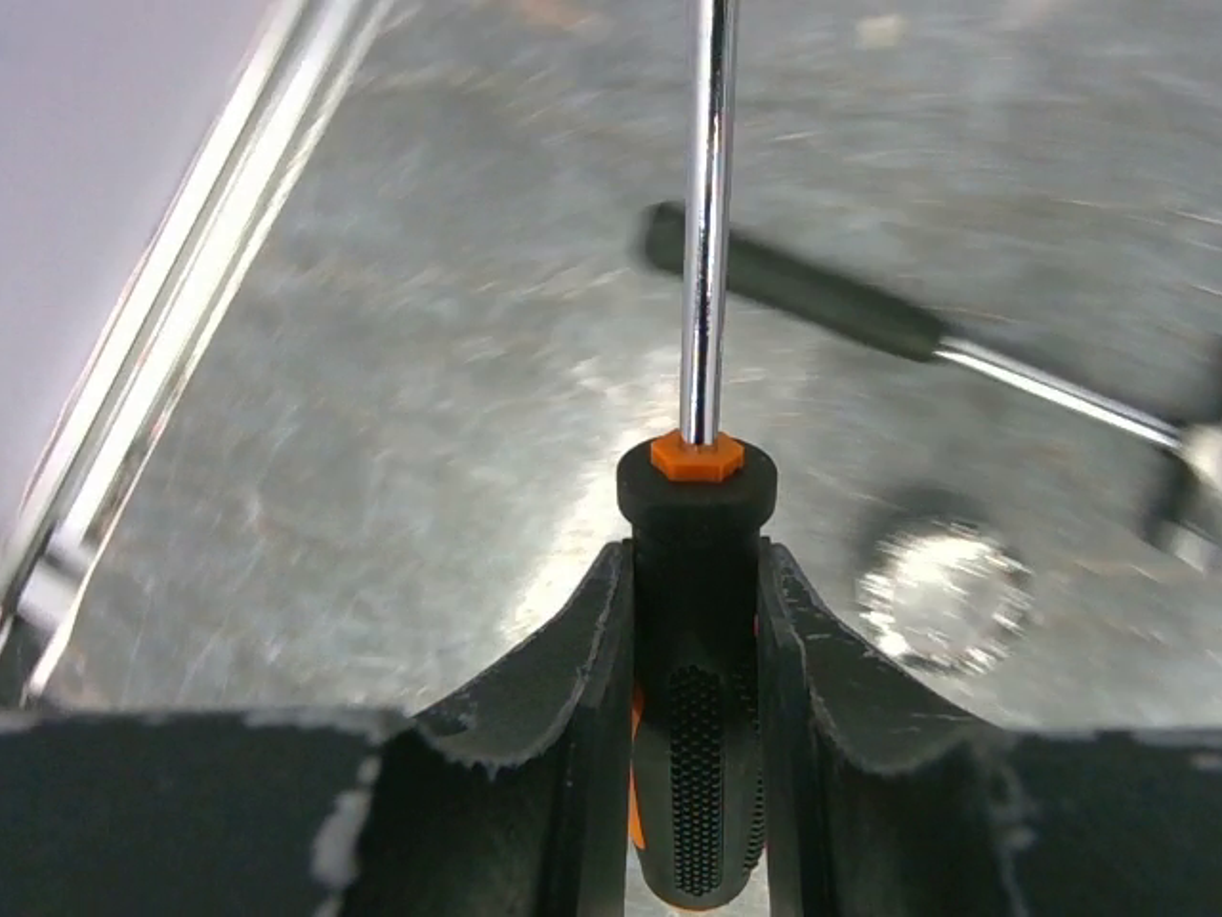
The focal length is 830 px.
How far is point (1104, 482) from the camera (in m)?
0.279
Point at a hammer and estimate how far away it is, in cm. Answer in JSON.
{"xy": [1219, 449], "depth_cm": 25.9}
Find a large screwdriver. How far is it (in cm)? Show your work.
Position in the image: (695, 476)
Edges: (627, 454), (764, 454)
Size in pixels = 764 - 627 = 137 px
Real size ~ 2.1 cm
Distance from the camera = focal length * real size / size in pixels = 830 * 2.1 / 137 = 12.7 cm
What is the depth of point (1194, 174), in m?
0.266
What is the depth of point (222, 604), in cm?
31.1
